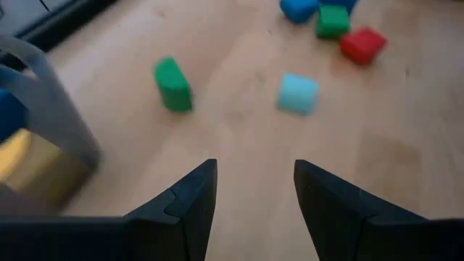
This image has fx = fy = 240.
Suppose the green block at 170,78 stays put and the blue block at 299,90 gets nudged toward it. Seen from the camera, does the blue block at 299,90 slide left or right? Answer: left
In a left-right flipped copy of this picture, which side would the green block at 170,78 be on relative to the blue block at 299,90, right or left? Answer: right
